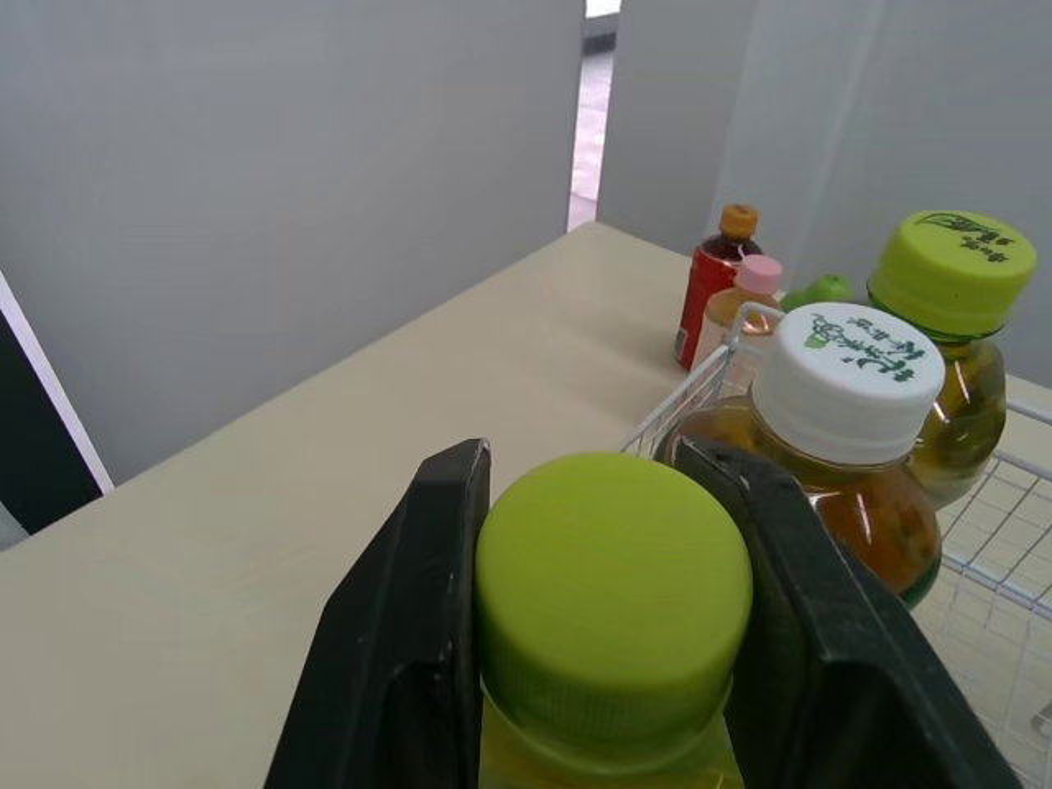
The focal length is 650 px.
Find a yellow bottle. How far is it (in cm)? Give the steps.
Pixel: (615, 576)
Edges: (479, 621), (747, 621)
Span in the image = 747 - 479 = 268 px
Actual span: about 2.8 cm
Depth = focal length * actual span / span in the image = 650 * 2.8 / 268 = 6.8 cm
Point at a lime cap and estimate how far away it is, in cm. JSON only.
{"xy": [955, 270], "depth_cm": 14.8}
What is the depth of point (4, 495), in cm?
53.1
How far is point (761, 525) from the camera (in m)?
0.071
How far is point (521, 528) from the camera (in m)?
0.074
